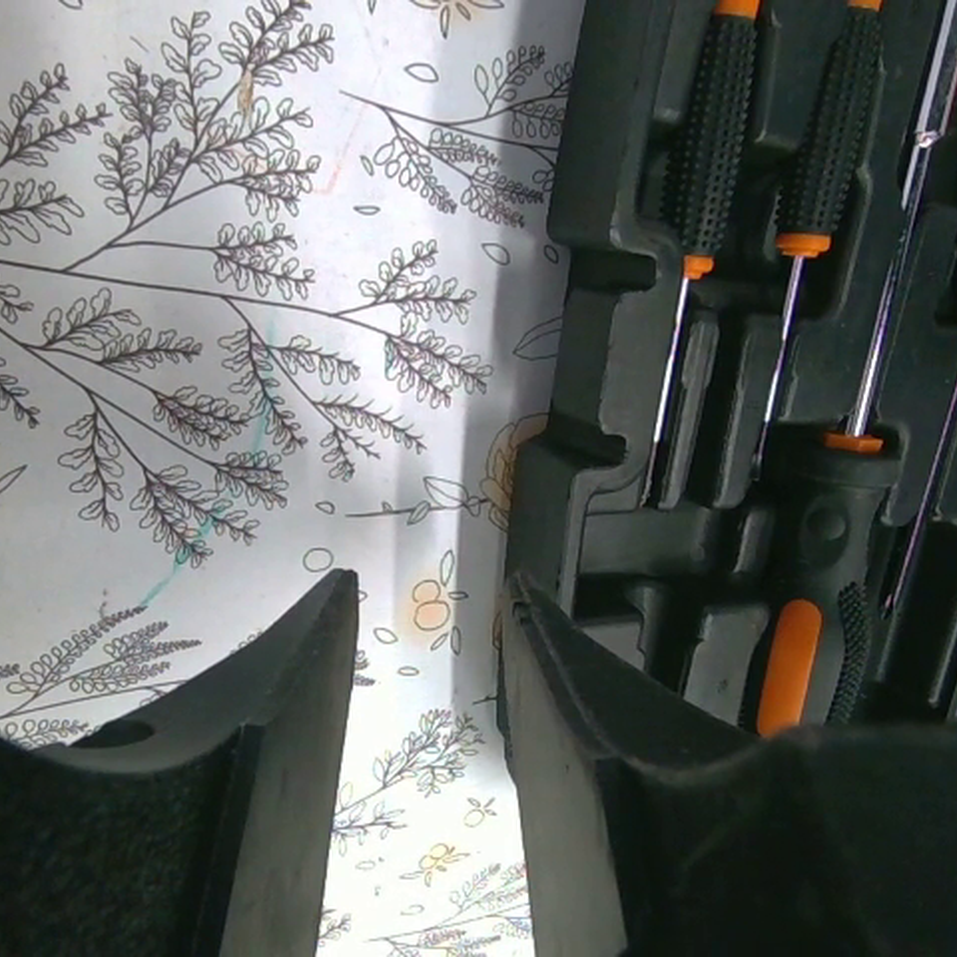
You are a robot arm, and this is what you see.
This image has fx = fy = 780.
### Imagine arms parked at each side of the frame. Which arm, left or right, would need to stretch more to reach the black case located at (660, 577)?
left

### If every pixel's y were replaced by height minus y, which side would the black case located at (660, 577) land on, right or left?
right

